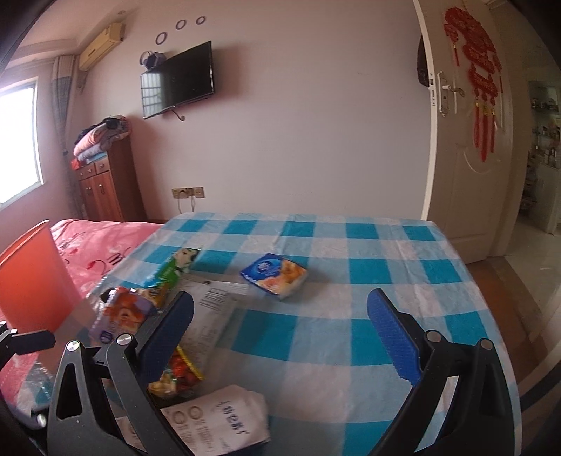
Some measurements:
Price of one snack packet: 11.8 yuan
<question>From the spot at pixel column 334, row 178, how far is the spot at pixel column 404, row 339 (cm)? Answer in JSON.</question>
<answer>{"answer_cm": 135.2}</answer>
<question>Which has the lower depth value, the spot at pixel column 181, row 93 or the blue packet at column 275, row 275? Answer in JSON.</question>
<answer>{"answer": "blue packet at column 275, row 275"}</answer>
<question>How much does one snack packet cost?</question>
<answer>11.8 yuan</answer>
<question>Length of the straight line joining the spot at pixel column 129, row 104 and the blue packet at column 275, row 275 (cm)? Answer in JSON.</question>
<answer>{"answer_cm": 218.9}</answer>
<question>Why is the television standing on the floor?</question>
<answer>It isn't; it's mounted on the wall.</answer>
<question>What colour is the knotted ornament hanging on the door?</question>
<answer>The hanging ornament is red.</answer>
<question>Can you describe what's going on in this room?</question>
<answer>A table with a checked cloth stands in a home room, with several colourful packets scattered mostly on its left side. Behind it are a bed, a wooden cabinet with folded fabric on top, a wall-mounted screen and an open door with a hanging ornament. Dark gripper fingers reach in from the bottom of the view.</answer>
